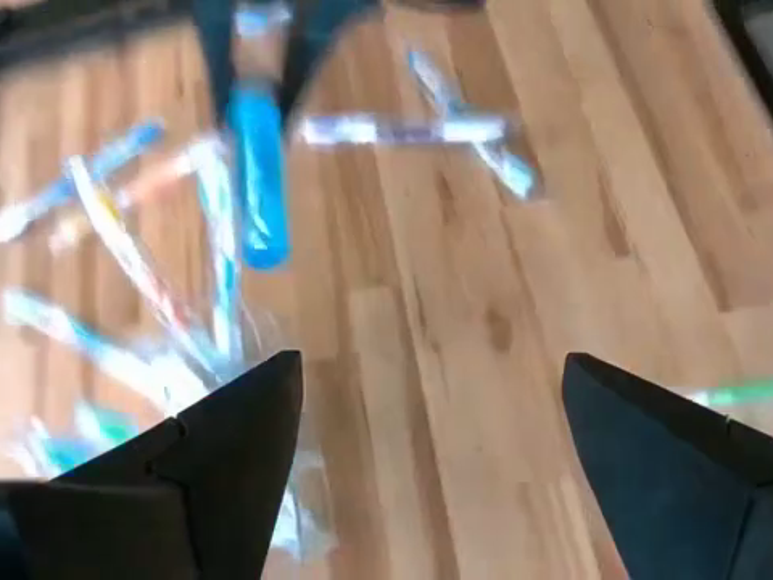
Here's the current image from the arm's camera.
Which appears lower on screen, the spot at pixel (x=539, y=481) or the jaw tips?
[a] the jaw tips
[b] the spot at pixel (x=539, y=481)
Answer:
b
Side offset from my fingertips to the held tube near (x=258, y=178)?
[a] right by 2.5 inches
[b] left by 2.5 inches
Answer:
b
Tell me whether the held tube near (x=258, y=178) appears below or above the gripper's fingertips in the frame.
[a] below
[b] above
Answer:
b
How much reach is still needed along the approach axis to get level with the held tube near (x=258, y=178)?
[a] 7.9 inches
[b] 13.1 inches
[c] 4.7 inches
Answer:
c
